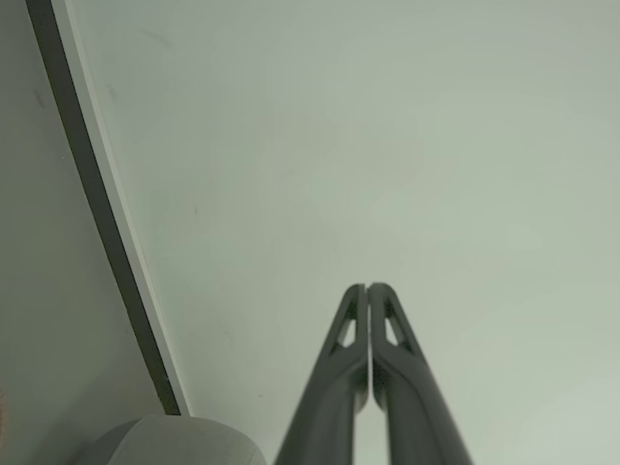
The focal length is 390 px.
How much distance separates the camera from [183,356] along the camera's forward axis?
2.909 ft

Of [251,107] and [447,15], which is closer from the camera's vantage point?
[447,15]

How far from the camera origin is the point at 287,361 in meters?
0.851

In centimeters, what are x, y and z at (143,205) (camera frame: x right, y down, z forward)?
(-29.9, -4.8, 75.0)

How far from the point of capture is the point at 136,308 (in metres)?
0.843

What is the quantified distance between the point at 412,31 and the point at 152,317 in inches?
28.49

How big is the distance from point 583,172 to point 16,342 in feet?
3.044

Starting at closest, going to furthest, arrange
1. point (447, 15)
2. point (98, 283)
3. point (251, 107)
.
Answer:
point (447, 15), point (251, 107), point (98, 283)

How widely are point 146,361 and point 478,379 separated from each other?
0.752 meters

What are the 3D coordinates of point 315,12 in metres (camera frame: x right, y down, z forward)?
(0.011, -0.317, 0.582)

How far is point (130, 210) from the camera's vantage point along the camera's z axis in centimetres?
75.8

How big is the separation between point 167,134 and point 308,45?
275 mm

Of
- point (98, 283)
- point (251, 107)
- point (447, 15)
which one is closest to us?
point (447, 15)

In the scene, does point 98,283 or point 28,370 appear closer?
point 28,370

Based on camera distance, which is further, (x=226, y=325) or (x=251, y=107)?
(x=226, y=325)

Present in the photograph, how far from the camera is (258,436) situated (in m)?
0.961

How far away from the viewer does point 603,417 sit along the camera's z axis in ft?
2.586

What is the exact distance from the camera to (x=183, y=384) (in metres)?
0.925

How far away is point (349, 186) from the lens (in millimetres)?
675

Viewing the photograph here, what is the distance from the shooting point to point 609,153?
583mm

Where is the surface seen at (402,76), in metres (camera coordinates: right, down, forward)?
(0.142, -0.238, 0.596)

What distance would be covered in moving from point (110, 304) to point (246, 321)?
0.265 meters

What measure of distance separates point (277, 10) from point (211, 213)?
1.140ft
